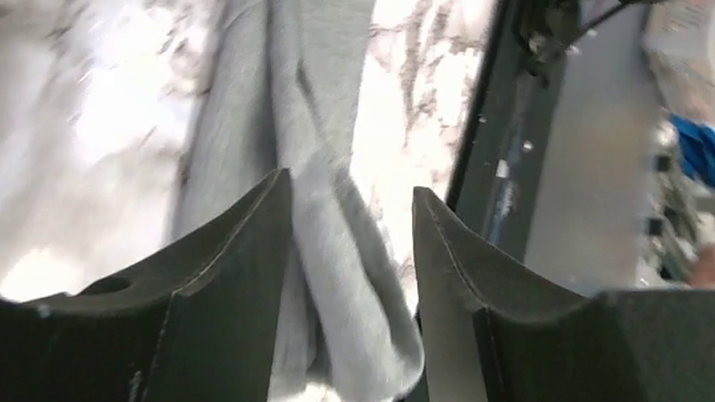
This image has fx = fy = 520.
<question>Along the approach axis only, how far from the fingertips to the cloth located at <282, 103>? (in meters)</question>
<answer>0.086 m</answer>
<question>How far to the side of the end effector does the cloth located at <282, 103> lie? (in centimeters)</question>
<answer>left 3.6 cm</answer>
